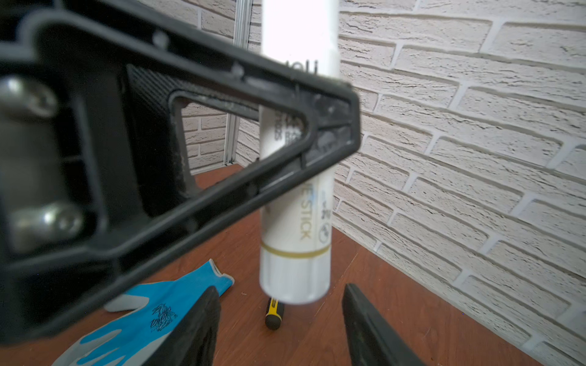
The arm brings its fingertips to the yellow-black screwdriver handle located at (x=273, y=313) by translating the gripper 8 mm to the left, 237 mm down and 139 mm forward.
On the wrist cam picture, the white glue stick located at (x=296, y=253) is away from where the fingers aim, vertically, by 41 mm up.
To be in line with the white glue stick located at (x=296, y=253), the fingertips should slide 6 mm to the right.
